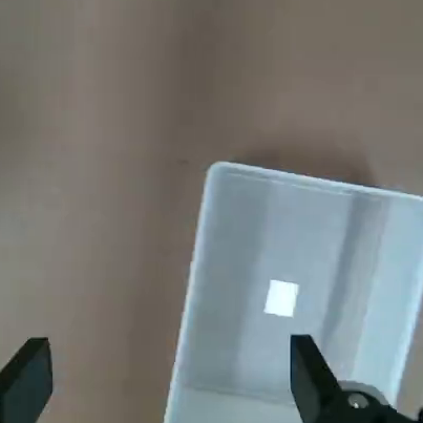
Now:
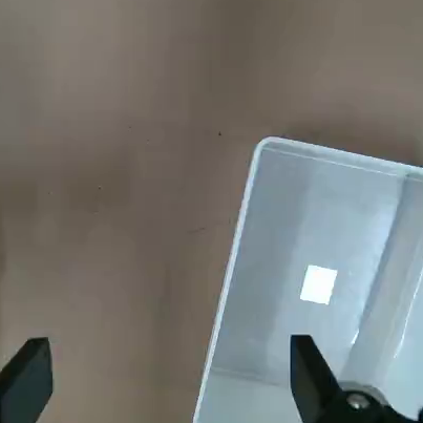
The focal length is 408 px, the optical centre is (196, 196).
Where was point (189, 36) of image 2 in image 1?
[152, 76]
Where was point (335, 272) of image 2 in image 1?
[296, 285]
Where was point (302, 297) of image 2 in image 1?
[267, 311]
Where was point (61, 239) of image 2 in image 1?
[40, 264]
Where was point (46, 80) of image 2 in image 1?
[25, 118]
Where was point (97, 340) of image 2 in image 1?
[76, 360]
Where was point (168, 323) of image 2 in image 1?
[143, 340]
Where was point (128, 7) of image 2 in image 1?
[97, 53]
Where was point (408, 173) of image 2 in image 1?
[355, 191]
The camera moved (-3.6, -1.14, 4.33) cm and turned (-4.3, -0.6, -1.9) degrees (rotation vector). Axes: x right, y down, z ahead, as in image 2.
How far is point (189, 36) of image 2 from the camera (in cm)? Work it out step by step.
Match in image 1: (152, 76)
Lens distortion: small
Corrected for the turn = (152, 76) rotated by (4.3, 0.6, 1.9) degrees = (160, 41)
Shift in x = 160 - 189 = -29 px
Pixels from centre = 160 - 196 = -36 px
Depth = (focal length · move right - pixels from centre · move ahead) / shift = (408 · (-3.6) - (-36) · 4.33) / (-29) = (-1468.8 - (-155.88)) / (-29) = -1312.92 / (-29) = 45.3 cm
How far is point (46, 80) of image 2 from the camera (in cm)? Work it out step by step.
Match in image 1: (25, 118)
Lens distortion: small
Corrected for the turn = (25, 118) rotated by (4.3, 0.6, 1.9) degrees = (30, 80)
Shift in x = 30 - 46 = -16 px
Pixels from centre = 30 - 196 = -166 px
Depth = (focal length · move right - pixels from centre · move ahead) / shift = (408 · (-3.6) - (-166) · 4.33) / (-16) = (-1468.8 - (-718.78)) / (-16) = -750.02 / (-16) = 46.9 cm
